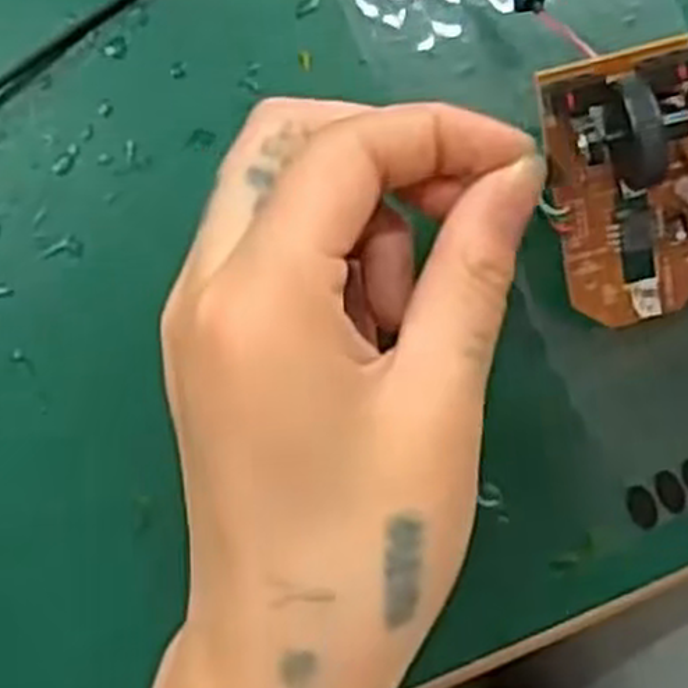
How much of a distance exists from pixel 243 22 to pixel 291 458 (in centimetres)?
12.9

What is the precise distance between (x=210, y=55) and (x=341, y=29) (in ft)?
0.113

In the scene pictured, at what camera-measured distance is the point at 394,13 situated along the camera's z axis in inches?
11.14

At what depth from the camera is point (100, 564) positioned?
0.292m

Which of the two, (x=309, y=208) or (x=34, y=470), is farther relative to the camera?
(x=34, y=470)

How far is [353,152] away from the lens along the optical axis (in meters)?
0.219

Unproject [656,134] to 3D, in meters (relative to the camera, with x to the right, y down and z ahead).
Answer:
(0.064, -0.043, 0.219)

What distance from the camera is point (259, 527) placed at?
0.214 m

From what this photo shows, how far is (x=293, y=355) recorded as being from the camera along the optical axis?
0.210 metres

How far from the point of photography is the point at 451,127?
229 mm

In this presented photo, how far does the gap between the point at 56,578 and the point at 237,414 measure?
0.105 m

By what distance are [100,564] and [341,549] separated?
0.331 feet

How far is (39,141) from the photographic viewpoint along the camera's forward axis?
285mm

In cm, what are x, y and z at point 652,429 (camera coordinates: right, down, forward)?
(8.0, 2.2, 28.4)

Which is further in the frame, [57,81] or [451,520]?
[57,81]

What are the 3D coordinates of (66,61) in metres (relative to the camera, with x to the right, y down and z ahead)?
(-0.071, -0.072, 0.285)

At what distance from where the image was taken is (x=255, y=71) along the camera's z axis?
284 mm

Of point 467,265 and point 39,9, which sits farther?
point 39,9

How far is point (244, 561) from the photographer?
218mm

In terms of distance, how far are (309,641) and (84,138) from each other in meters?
0.142

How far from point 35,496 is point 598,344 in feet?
0.481
